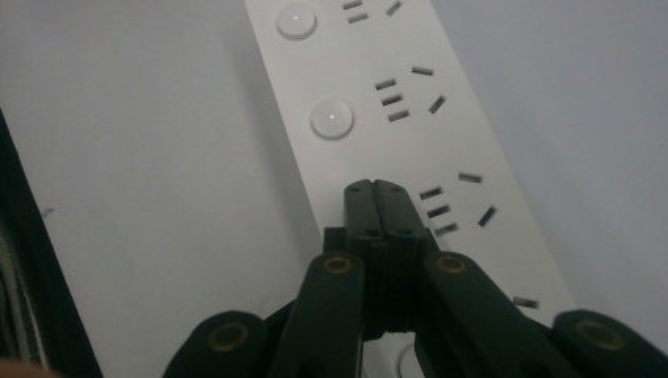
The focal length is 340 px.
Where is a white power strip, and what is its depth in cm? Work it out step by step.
Location: (378, 134)
Opposite edges: (311, 202), (485, 120)
Size in the image = √((485 - 311)² + (202 - 120)²) = 192 px
True size ≈ 6.6 cm
Depth = focal length · true size / size in the image = 340 · 6.6 / 192 = 11.7 cm
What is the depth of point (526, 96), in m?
0.15
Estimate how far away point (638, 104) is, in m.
0.15
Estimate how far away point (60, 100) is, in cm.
16.0
